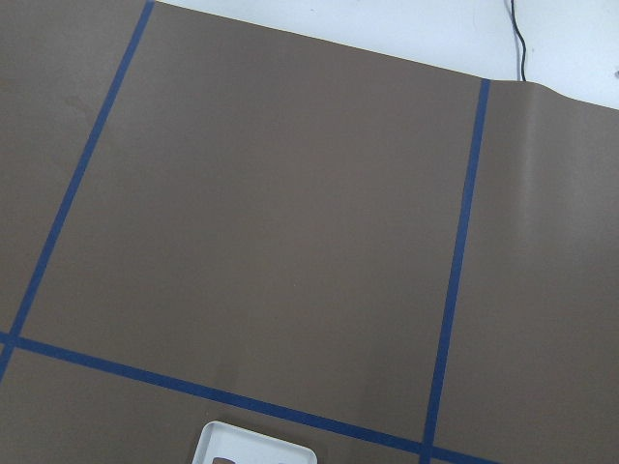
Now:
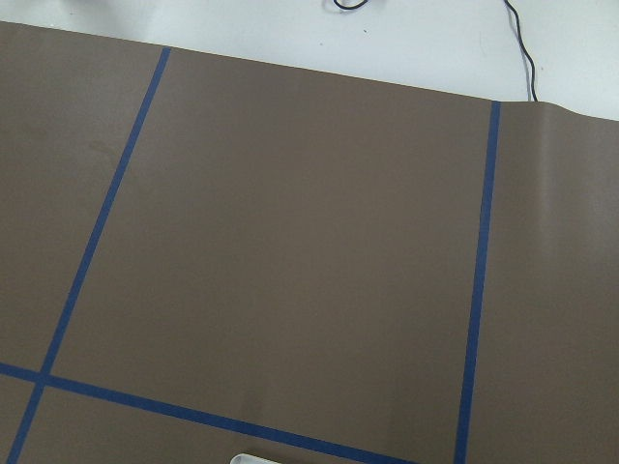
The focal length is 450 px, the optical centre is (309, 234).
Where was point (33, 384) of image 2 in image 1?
[2, 345]
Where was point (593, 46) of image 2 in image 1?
[585, 30]
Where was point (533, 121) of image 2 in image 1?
[521, 101]
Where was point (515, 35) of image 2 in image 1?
[509, 13]
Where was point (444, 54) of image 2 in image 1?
[437, 28]
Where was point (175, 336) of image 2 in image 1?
[150, 302]
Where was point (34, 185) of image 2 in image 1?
[5, 139]
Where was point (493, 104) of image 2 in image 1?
[483, 82]
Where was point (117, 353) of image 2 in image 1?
[90, 316]
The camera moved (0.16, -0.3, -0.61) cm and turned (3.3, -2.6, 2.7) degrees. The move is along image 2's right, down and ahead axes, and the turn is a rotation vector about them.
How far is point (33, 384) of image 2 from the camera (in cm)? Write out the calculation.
Same point in image 1: (2, 345)
Lens distortion: small
Without the rotation = (2, 345) rotated by (-3.3, 2.6, -2.7) degrees = (32, 383)
Shift in x = 32 − 33 = -1 px, too small to triangulate
Depth ≈ 43.4 cm
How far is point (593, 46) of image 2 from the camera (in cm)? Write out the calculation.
Same point in image 1: (585, 30)
Lens distortion: small
Without the rotation = (585, 30) rotated by (-3.3, 2.6, -2.7) degrees = (597, 42)
Shift in x = 597 − 593 = 4 px, too small to triangulate
Depth ≈ 64.6 cm
